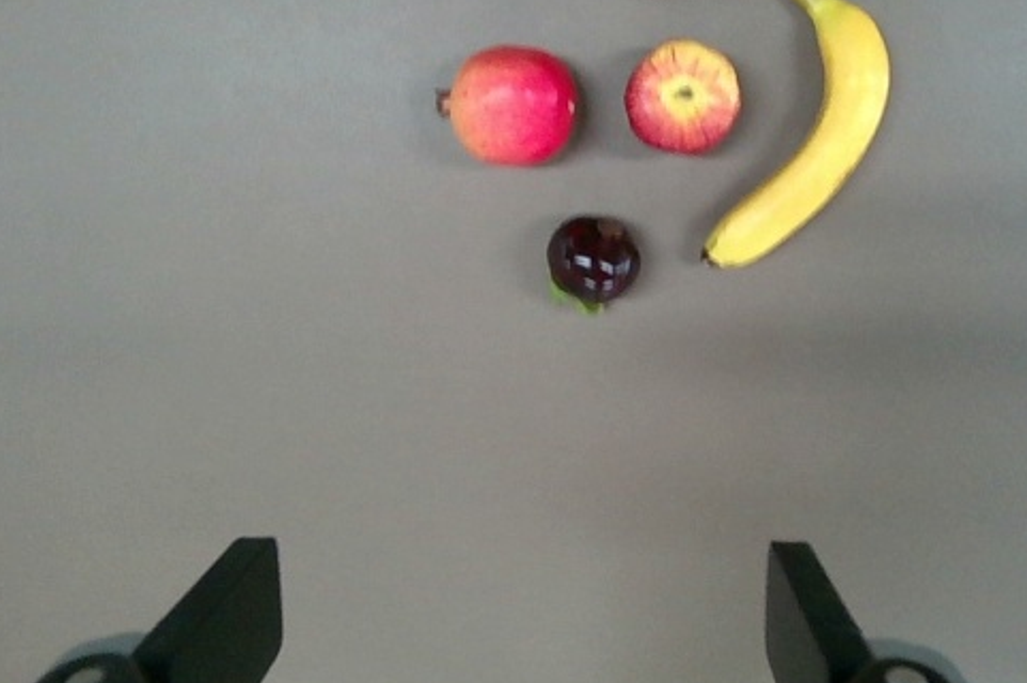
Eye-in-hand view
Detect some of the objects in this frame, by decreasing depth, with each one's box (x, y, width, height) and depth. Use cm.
- red apple: [438, 45, 141, 121]; 49.3 cm
- red apple: [623, 38, 118, 116]; 49.2 cm

